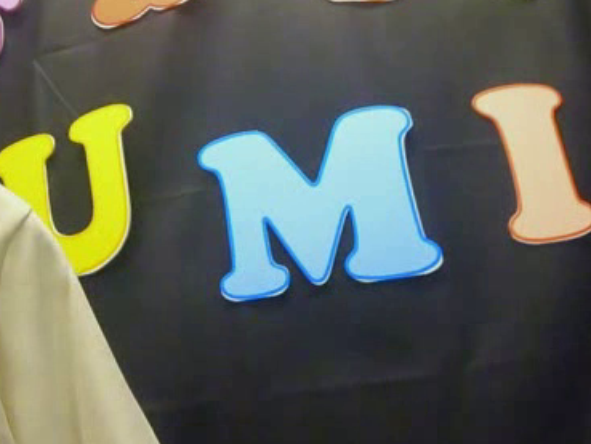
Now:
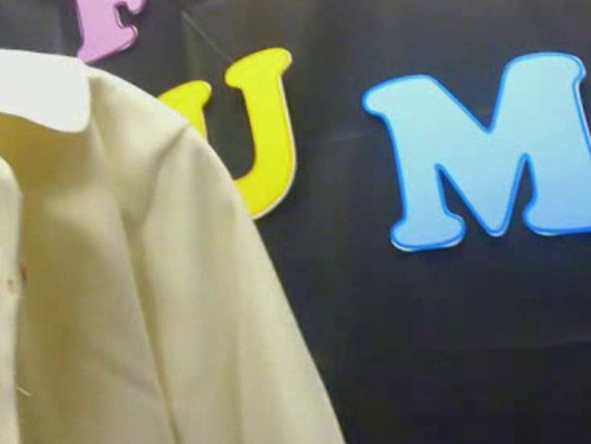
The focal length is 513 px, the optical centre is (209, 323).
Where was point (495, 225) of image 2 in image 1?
[318, 274]
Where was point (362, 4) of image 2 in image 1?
[207, 58]
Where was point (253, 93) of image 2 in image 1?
[94, 149]
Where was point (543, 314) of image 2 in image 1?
[368, 349]
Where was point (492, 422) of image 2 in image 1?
out of view
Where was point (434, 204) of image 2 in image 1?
[261, 255]
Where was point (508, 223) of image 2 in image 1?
[330, 272]
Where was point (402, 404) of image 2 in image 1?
[240, 438]
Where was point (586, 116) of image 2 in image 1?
[410, 166]
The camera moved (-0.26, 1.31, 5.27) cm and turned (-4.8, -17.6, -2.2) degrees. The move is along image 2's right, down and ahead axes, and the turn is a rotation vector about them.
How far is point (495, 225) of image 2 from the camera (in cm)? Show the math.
Match in image 1: (318, 274)
Lens distortion: too large to triangulate
Depth by eye ≈ 68.5 cm
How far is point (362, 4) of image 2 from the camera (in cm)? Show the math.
Match in image 1: (207, 58)
Lens distortion: too large to triangulate
Depth by eye ≈ 71.9 cm
